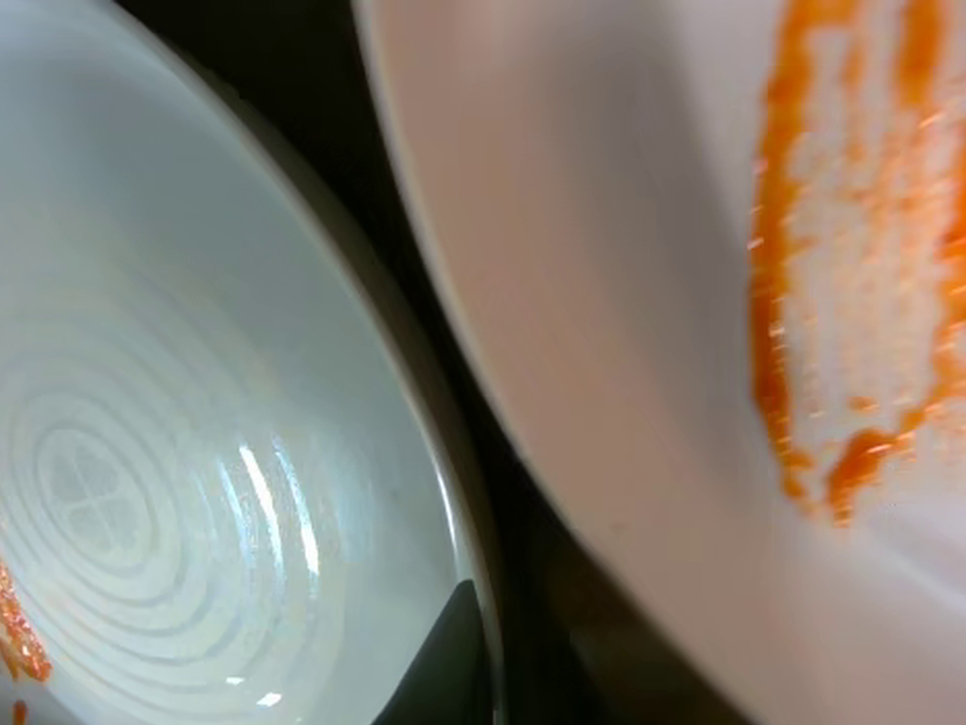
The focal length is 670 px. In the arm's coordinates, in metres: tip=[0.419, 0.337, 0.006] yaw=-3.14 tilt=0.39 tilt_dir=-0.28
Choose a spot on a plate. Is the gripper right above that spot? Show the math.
Plate: pixel (942, 622)
Where the gripper would land: (509, 594)
Offset right in the image ≈ 0.055 m
Offset up in the image ≈ 0.009 m (as if seen from straight overhead; perspective puts the point's pixel below the landing spot)
Image right, in the arm's axes = (cos(yaw), sin(yaw)) = (cos(-3.14), sin(-3.14)) = (-1.000, -0.002)
Image up, in the arm's axes = (-sin(yaw), cos(yaw)) = (0.002, -1.000)
Move = offset right × image right + offset up × image up = 0.055 × (-1.000, -0.002) + 0.009 × (0.002, -1.000) = (-0.055, -0.009) m
Target = tip + move = (0.419, 0.337) + (-0.055, -0.009) = (0.364, 0.328) m
Distance to move = √((-0.055)² + (-0.009)²) = 0.056 m
Lined up (within 0.02 m)? 0.056 ≥ 0.02, so no
